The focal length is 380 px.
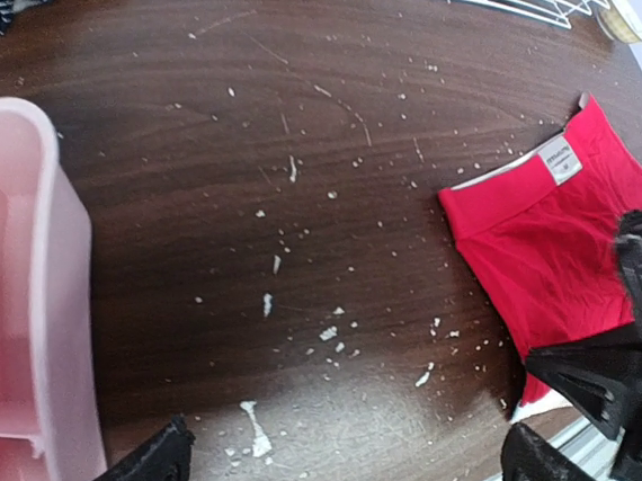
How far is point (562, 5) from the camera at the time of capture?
41.3 cm

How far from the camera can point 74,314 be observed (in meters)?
0.136

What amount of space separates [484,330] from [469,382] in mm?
37

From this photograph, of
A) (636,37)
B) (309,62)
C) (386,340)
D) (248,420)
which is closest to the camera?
(248,420)

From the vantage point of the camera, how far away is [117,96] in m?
0.197

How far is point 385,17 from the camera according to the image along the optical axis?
27.7cm

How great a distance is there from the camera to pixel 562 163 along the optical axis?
11.67 inches

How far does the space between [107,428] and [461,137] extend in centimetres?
29.9

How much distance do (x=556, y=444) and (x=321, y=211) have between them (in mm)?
268

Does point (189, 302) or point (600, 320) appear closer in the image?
point (189, 302)

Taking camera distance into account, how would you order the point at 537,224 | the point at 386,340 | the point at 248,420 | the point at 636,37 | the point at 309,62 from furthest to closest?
1. the point at 636,37
2. the point at 537,224
3. the point at 309,62
4. the point at 386,340
5. the point at 248,420

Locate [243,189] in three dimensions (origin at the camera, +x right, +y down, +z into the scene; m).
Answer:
(-0.043, -0.028, 0.208)

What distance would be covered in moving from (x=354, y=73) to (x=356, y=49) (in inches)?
1.01

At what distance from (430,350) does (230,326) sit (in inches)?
4.79

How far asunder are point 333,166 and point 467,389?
0.169 m

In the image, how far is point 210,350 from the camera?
18.3cm

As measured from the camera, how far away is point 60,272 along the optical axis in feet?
0.382

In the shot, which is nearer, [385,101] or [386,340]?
[386,340]

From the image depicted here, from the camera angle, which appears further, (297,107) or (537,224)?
(537,224)

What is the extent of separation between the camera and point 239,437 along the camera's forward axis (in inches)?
6.95

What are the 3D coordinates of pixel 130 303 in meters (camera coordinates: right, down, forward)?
(-0.098, 0.031, 0.176)

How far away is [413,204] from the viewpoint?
24.1 cm

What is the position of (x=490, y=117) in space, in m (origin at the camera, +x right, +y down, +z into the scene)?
(0.142, -0.105, 0.286)
